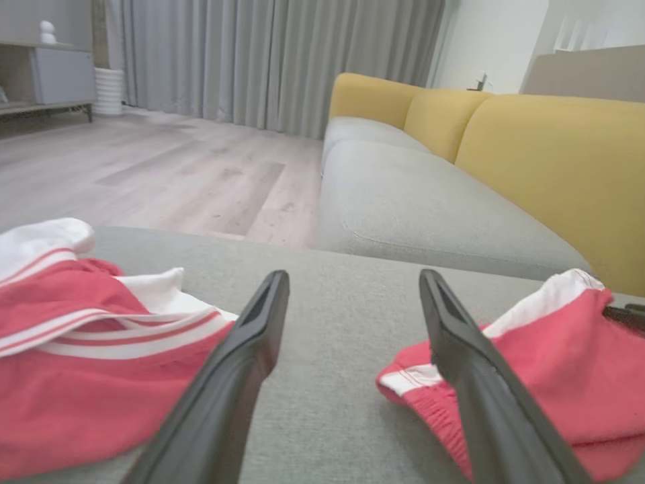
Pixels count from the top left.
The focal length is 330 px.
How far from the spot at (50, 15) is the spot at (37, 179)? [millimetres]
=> 1758 millimetres or so.
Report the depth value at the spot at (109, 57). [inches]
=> I'd estimate 110.8 inches.
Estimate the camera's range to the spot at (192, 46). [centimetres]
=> 329.6 centimetres, roughly.
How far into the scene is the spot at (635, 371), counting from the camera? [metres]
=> Close to 0.224 metres.
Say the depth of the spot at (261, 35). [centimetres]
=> It's 323.9 centimetres away.
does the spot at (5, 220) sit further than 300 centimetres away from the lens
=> no
